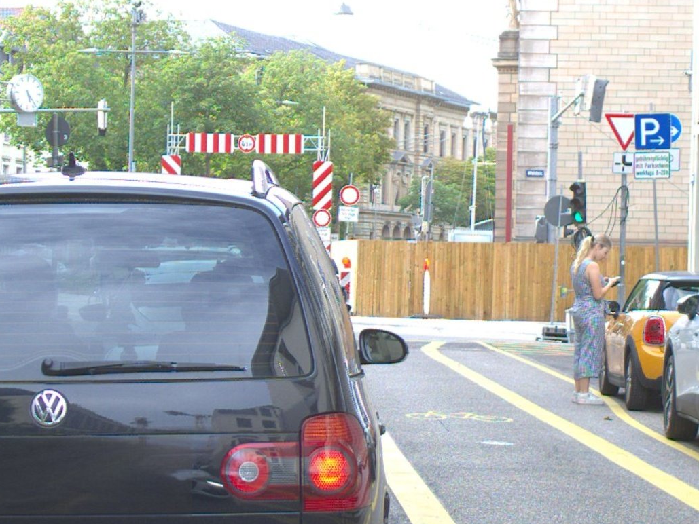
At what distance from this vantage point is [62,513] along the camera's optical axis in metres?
5.81

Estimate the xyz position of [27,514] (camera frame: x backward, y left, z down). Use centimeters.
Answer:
(-579, 80, 63)

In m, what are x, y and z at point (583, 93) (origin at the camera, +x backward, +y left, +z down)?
(-64.56, -6.46, -4.63)

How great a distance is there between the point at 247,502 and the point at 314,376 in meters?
0.36

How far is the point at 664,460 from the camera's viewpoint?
17948 millimetres

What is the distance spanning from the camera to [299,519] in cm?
583

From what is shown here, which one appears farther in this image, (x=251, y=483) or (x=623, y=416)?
(x=623, y=416)

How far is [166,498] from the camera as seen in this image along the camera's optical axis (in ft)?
19.0

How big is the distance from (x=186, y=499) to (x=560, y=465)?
37.4 ft

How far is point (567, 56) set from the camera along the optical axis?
212ft

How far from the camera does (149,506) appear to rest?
19.3 feet

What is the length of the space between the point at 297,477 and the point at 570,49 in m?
59.4

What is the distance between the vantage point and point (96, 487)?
5.81 metres

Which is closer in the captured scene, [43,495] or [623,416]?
[43,495]

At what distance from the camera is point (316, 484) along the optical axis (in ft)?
19.1

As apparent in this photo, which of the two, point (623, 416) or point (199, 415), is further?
point (623, 416)

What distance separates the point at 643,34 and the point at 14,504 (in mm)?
59677

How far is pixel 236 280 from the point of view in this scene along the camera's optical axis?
5.88m

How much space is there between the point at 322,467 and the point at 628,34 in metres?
59.6

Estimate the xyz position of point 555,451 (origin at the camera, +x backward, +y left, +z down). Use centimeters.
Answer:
(-1828, -161, 148)

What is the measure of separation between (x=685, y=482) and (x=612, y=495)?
50.3 inches
